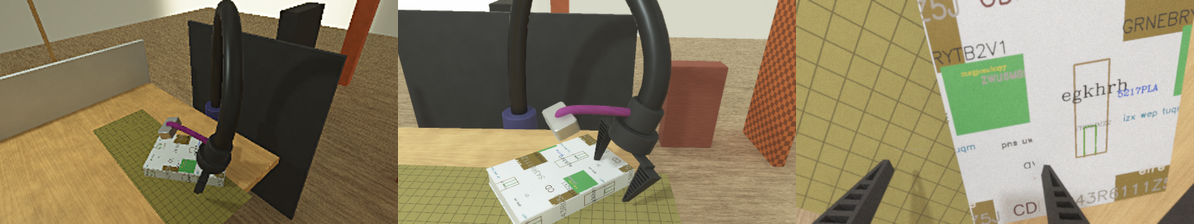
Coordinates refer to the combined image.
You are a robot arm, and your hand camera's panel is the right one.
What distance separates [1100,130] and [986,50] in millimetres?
96

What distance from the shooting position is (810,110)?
0.15 meters

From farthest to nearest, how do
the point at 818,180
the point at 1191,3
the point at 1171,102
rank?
the point at 818,180, the point at 1171,102, the point at 1191,3

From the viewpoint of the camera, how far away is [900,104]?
0.16 meters

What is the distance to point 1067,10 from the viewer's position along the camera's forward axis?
11.3 cm

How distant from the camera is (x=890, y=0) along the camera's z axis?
0.13m

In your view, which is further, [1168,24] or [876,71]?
[876,71]

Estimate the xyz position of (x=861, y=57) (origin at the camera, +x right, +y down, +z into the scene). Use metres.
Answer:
(-0.094, -0.038, 0.143)

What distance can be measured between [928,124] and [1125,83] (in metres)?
0.15

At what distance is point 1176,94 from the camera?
0.449 feet

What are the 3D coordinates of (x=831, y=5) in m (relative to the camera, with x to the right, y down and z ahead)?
(-0.106, -0.069, 0.131)

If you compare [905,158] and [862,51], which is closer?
[862,51]

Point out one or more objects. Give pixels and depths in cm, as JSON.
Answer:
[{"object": "book", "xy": [1059, 96], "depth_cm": 13.0}]

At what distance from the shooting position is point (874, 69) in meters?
0.15

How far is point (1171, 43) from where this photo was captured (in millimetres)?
125

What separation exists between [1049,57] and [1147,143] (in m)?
0.10

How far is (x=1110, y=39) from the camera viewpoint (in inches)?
4.76

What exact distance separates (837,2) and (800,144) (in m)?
0.11
